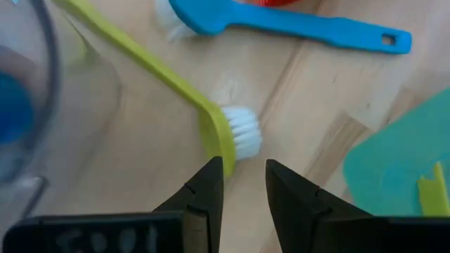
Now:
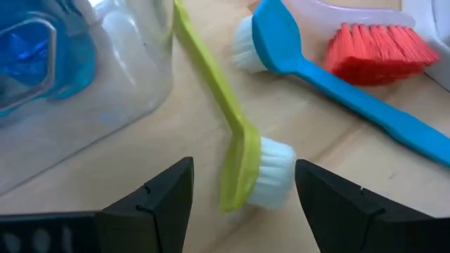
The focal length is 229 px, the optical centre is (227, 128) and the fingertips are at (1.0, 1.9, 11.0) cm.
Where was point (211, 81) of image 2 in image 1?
[154, 72]
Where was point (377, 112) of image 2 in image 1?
[312, 29]
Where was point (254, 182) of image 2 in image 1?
[235, 150]
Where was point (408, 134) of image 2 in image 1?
[344, 40]
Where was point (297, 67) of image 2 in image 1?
[229, 19]
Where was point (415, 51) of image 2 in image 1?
out of view
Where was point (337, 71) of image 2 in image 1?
[268, 1]
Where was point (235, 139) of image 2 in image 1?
[202, 116]
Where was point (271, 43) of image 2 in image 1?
[197, 14]
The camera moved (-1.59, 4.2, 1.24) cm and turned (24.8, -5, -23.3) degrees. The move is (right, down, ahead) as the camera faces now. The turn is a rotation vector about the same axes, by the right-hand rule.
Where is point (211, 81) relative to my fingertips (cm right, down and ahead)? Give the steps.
Same point in image 1: (154, 72)
Lens distortion: small
Corrected for the turn = (154, 72) rotated by (-24.8, 5, 23.3) degrees = (184, 151)
Parallax in y = 151 - 81 = 70 px
Pixels from centre = 151 - 128 = 23 px
Depth = (focal length * move down - pixels from centre * move ahead) / parallax = (229 * 4.2 - 23 * 1.24) / 70 = (961.8 - 28.52) / 70 = 933.28 / 70 = 13.3 cm
Right of the camera = (x - centre x) * depth / focal length = (211 - 227) * 13.3 / 229 = -0.9 cm
Down from the camera = (y - centre y) * depth / focal length = (81 - 128) * 13.3 / 229 = -2.7 cm
Offset = (right, down, depth) - fingertips = (-0.9, -2.7, 13.3) - (1.0, 1.9, 11.0) = (-1.9, -4.6, 2.3) cm
Is that point where the fingertips would close? no
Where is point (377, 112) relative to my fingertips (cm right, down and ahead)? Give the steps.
Same point in image 1: (312, 29)
Lens distortion: small
Corrected for the turn = (312, 29) rotated by (-24.8, 5, 23.3) degrees = (342, 174)
Parallax in y = 174 - 112 = 62 px
Pixels from centre = 174 - 128 = 46 px
Depth = (focal length * move down - pixels from centre * move ahead) / parallax = (229 * 4.2 - 46 * 1.24) / 62 = (961.8 - 57.04) / 62 = 904.76 / 62 = 14.6 cm
Right of the camera ~ 9.8 cm
Down from the camera ~ -1.1 cm
Offset = (right, down, depth) - fingertips = (9.8, -1.1, 14.6) - (1.0, 1.9, 11.0) = (8.8, -3.0, 3.6) cm
Is that point where the fingertips would close? no
